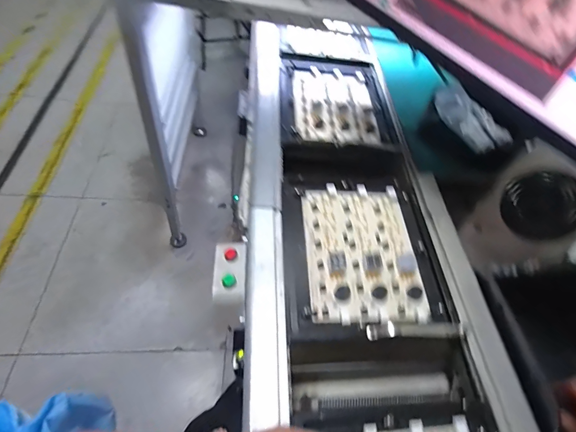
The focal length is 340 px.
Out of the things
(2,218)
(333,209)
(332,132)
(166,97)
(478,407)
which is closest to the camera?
(478,407)

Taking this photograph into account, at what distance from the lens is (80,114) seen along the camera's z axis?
5.536 feet

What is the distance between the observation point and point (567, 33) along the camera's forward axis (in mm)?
311

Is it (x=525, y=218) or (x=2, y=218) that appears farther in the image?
(x=2, y=218)

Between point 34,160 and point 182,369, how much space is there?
3.822ft

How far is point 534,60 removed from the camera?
1.138ft

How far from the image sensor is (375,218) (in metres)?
0.545

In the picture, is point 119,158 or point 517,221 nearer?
point 517,221

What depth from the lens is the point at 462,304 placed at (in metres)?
0.453

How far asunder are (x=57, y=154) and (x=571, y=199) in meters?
1.781

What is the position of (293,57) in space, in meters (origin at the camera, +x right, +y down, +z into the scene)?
(0.014, -0.370, 0.792)

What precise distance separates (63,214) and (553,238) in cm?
152.2

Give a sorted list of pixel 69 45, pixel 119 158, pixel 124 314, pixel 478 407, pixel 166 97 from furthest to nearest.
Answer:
pixel 69 45 → pixel 119 158 → pixel 124 314 → pixel 166 97 → pixel 478 407

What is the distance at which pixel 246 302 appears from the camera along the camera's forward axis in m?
0.438

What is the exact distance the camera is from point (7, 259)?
1217 millimetres

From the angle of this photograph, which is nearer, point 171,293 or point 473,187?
point 473,187

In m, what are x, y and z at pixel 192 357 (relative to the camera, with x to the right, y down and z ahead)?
(-0.299, 0.446, 1.088)

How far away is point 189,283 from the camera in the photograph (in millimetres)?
1234

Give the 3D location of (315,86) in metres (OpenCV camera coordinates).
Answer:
(0.061, -0.282, 0.739)

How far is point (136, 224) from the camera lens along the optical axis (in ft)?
4.583

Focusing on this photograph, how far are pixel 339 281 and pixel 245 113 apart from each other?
52.1cm

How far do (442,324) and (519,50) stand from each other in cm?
33.9

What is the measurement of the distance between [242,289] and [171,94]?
835 mm
